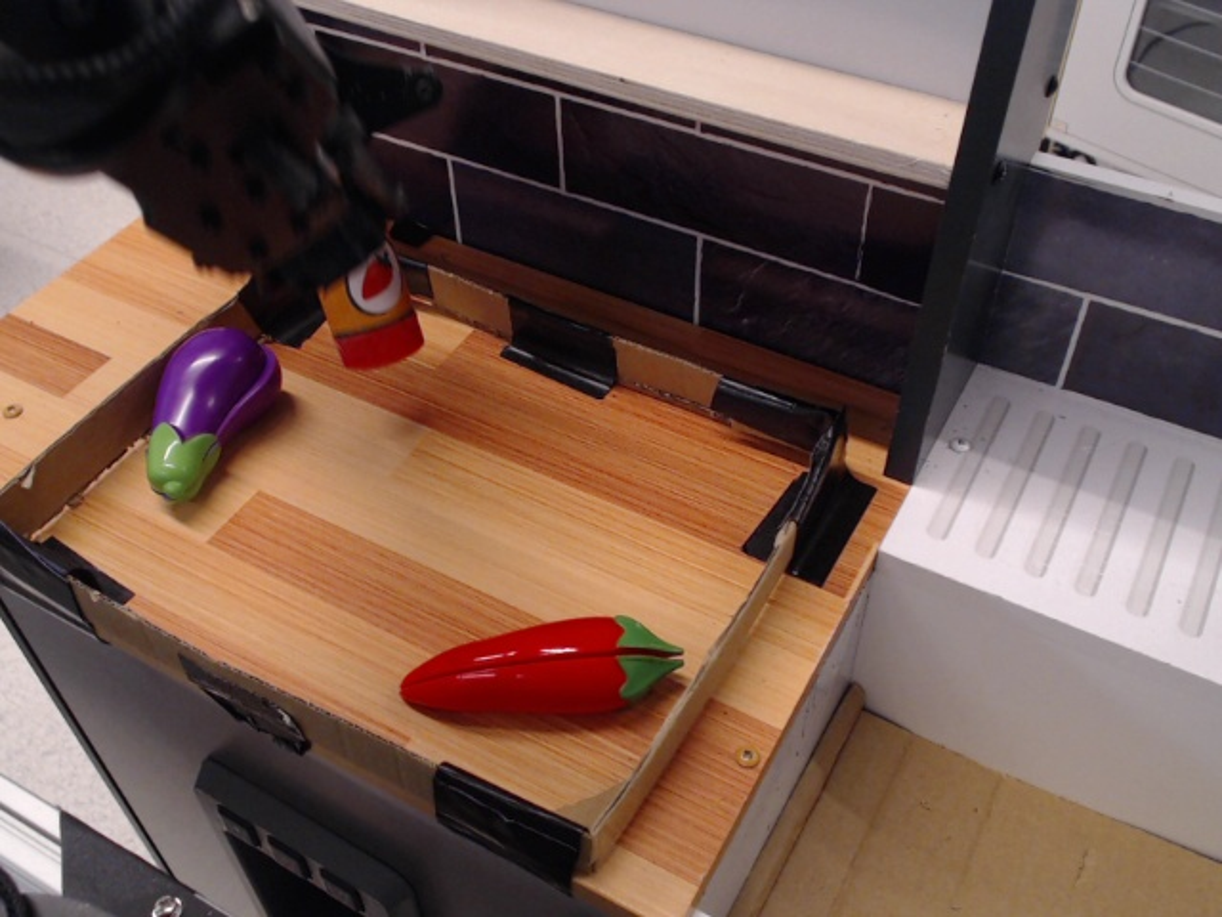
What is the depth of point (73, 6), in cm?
19.0
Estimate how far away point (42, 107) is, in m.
0.20
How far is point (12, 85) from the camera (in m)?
0.20
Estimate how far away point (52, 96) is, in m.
0.20
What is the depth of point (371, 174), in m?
0.32
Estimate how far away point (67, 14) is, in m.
0.19
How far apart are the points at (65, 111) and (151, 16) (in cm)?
2.2
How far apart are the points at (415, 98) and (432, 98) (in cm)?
0.6
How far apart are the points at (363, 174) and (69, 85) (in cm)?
11.6
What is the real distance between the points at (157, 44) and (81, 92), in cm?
1.6
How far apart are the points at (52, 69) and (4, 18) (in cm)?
1.3
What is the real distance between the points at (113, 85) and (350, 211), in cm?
12.3
